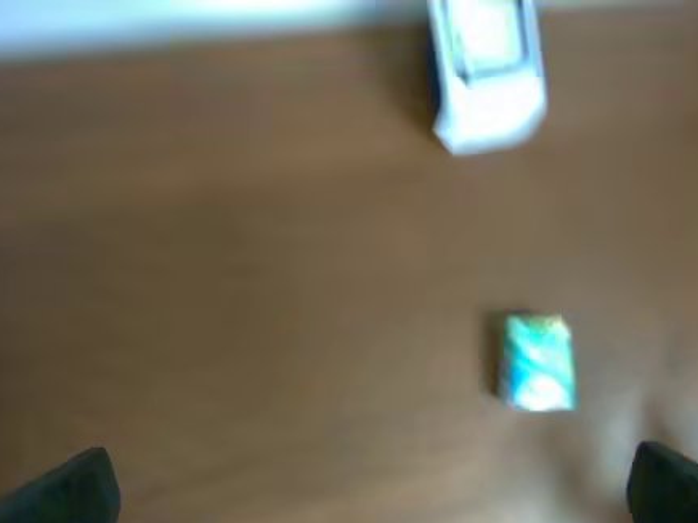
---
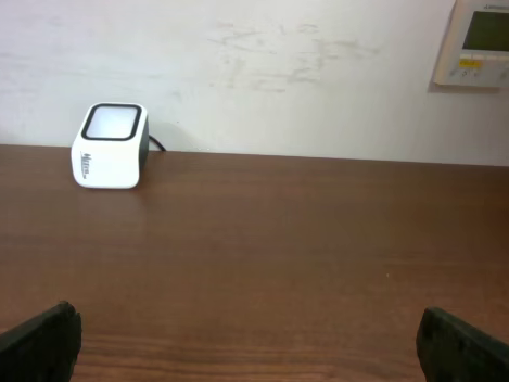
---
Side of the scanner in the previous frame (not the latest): right.
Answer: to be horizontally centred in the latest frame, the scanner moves right.
